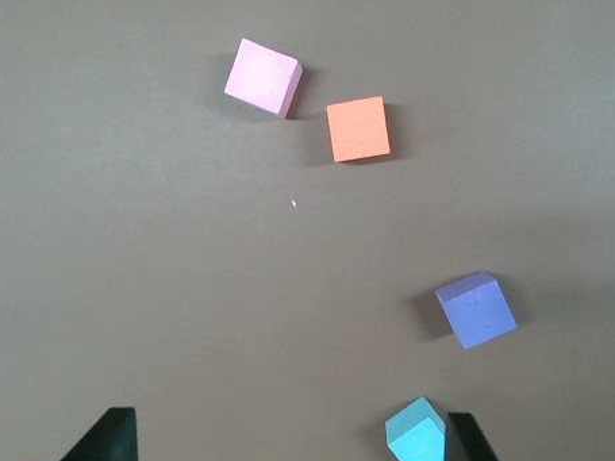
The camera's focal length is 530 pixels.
Depth estimate for the orange cube @ (358, 130), please. No need to be exact. Reply in plain English.

From where the picture was taken, the orange cube @ (358, 130) is about 553 millimeters away.

Give the 3D distance separating the light blue cube @ (416, 441) and the surface at (384, 138). No need to be exact. Reply in plain English.

The actual distance between the light blue cube @ (416, 441) and the surface at (384, 138) is close to 341 millimeters.

distance the surface at (483, 234) and the orange cube @ (358, 130)
No need to be exact. Reply in plain English.

The segment joining the surface at (483, 234) and the orange cube @ (358, 130) has a length of 198 millimeters.

What is the distance between the camera and the light blue cube @ (416, 441)? No need to be exact. Reply in plain English.

The light blue cube @ (416, 441) is at a depth of 585 millimeters.

How much distance separates the camera from the surface at (379, 267)? No need to be exact. Reply in plain English.

The image puts the surface at (379, 267) at a depth of 626 millimeters.

camera to the surface at (483, 234) distance pls
No need to be exact. Reply in plain English.

The camera sees the surface at (483, 234) at a depth of 611 millimeters.

